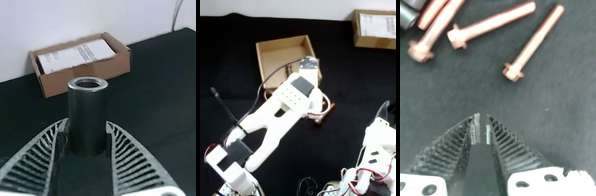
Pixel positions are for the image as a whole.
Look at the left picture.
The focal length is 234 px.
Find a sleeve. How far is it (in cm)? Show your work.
Pixel: (87, 117)
Opposite edges: (68, 115), (105, 117)
Span in the image = sqrt((105 - 68)^2 + (117 - 115)^2) = 37 px
Real span ≈ 2.0 cm
Depth = focal length * real span / span in the image = 234 * 2.0 / 37 = 12.6 cm
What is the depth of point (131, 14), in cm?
55.3
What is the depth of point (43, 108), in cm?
40.9
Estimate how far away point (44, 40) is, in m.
0.503
